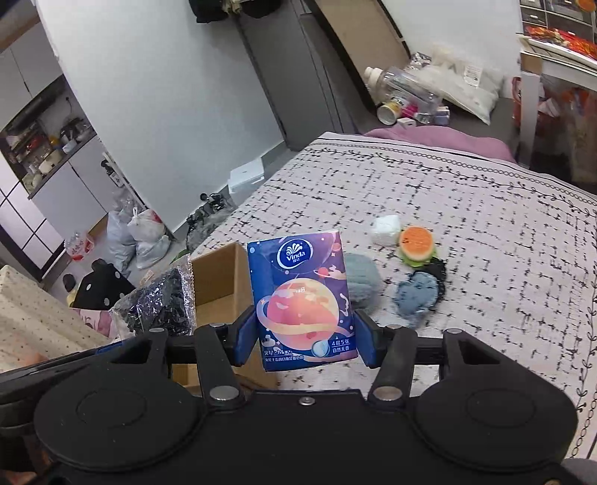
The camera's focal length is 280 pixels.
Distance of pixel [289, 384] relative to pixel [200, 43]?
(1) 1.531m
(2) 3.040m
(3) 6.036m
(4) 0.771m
(1)
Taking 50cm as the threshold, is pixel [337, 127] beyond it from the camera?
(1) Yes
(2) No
(1)
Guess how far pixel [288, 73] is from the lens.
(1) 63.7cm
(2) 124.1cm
(2)
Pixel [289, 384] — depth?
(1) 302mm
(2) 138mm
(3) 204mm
(1)
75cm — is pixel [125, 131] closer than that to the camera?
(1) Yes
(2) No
(2)
